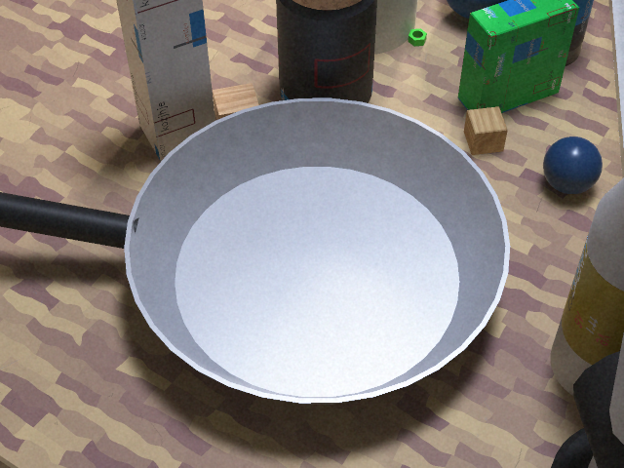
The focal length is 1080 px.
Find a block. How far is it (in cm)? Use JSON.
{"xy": [485, 131], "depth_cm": 75.6}
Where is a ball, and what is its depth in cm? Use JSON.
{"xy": [572, 165], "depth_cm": 72.1}
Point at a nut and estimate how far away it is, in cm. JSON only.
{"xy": [417, 34], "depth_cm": 84.9}
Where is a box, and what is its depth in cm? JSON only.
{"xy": [516, 53], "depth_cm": 75.3}
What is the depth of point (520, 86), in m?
0.78
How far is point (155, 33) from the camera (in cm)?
68.3
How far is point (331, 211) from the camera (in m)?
0.74
